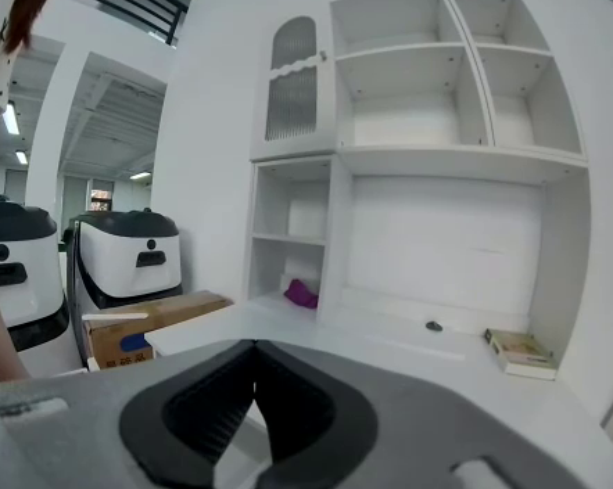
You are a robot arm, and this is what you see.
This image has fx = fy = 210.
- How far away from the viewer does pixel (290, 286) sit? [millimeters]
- ~816 millimeters
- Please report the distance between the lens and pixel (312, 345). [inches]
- ~19.6 inches
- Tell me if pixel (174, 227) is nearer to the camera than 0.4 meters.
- no
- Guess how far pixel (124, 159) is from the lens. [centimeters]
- ~346.9 centimeters
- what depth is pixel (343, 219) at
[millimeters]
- ~666 millimeters
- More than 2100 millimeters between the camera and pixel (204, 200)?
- no
